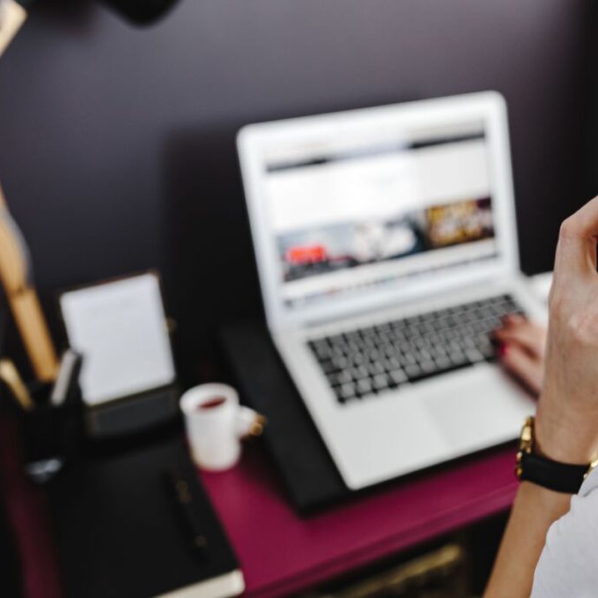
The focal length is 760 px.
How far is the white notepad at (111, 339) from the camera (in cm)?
102.7
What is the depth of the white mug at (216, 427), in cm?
96.0
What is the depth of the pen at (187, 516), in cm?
86.1
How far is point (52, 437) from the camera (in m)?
0.927
